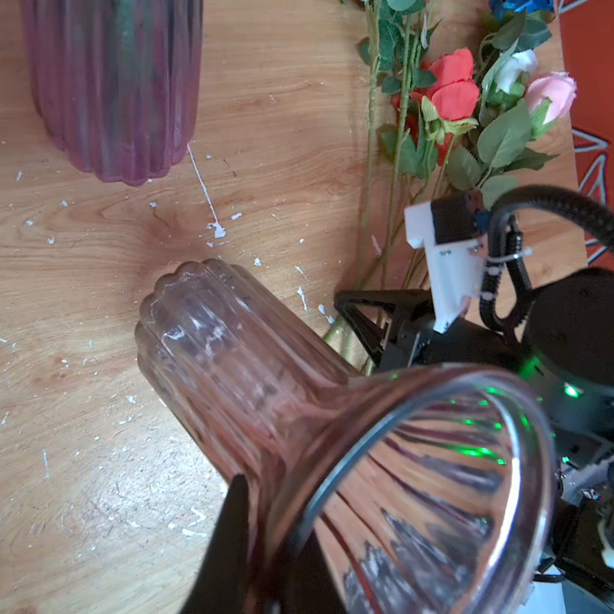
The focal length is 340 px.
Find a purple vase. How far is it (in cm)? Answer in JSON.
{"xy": [115, 54], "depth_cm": 14.5}
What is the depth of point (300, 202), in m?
0.334
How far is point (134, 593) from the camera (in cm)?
28.5
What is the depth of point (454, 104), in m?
0.354
